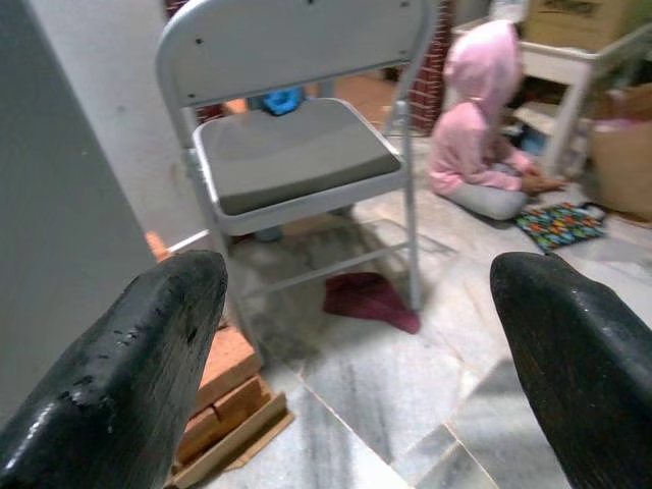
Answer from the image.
1. If you measured straight from pixel (486, 106) to the folding chair seen at (296, 153) with a ruler, what would you get, in cm? A rough figure will do.
64 centimeters
2. Compared with the folding chair seen at (296, 153), is pixel (62, 112) farther from the camera?
Nope
3. Depth to pixel (520, 217), please. I need it in cm. A rough figure will do.
126 centimeters
4. what is distance between pixel (571, 315) and pixel (62, 112)
I need it in cm. A rough figure will do.
54 centimeters
5. Find the distance between pixel (341, 54) and the camera. I need it in cm. A rough figure will do.
63 centimeters
6. Pixel (571, 315) or pixel (486, 106): which one is nearer the camera?
Pixel (571, 315)
7. Tell me how far into the scene pixel (459, 252) sits, measured from the camera. I need it in cm. A rough figure will do.
117 centimeters
8. Looking at this photo, what's the depth of pixel (554, 146), in cm? A rough figure will do.
138 centimeters
